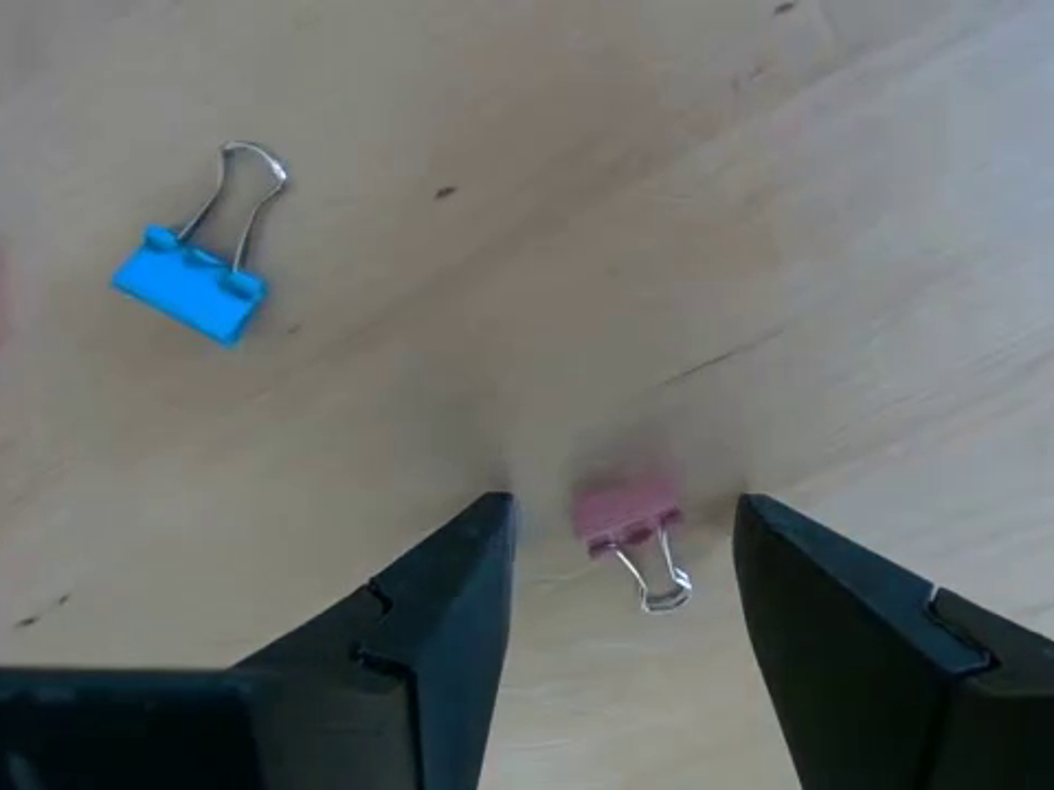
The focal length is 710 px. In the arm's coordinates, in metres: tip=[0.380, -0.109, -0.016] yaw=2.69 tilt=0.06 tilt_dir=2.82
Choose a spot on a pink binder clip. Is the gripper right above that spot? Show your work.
Pink binder clip: pixel (629, 514)
Going straight down, the gripper lands at: (605, 526)
Offset right in the picture: about 0.002 m
Offset up in the picture: about 0.004 m
Picture right, in the arm's axes = (cos(yaw), sin(yaw)) = (cos(2.69), sin(2.69)) = (-0.900, 0.436)
Picture up, in the arm's axes = (-sin(yaw), cos(yaw)) = (-0.436, -0.900)
Move = offset right * picture right + offset up * picture up = 0.002 * (-0.900, 0.436) + 0.004 * (-0.436, -0.900) = (-0.004, -0.003) m
Goal = tip + move = (0.380, -0.109) + (-0.004, -0.003) = (0.376, -0.112) m
Length of the move = sqrt((-0.004)^2 + (-0.003)^2) = 0.005 m
Lined up (within 0.02 m)? 0.005 < 0.02, so yes
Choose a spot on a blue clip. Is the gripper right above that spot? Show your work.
Blue clip: pixel (198, 288)
Going straight down, the gripper lands at: (605, 526)
Offset right in the picture: about -0.053 m
Offset up in the picture: about 0.038 m
Picture right, in the arm's axes = (cos(yaw), sin(yaw)) = (cos(2.69), sin(2.69)) = (-0.900, 0.436)
Picture up, in the arm's axes = (-sin(yaw), cos(yaw)) = (-0.436, -0.900)
Move = offset right * picture right + offset up * picture up = -0.053 * (-0.900, 0.436) + 0.038 * (-0.436, -0.900) = (0.031, -0.057) m
Goal = tip + move = (0.380, -0.109) + (0.031, -0.057) = (0.411, -0.166) m
Length of the move = sqrt(0.031^2 + (-0.057)^2) = 0.065 m
Lined up (within 0.02 m)? 0.065 >= 0.02, so no
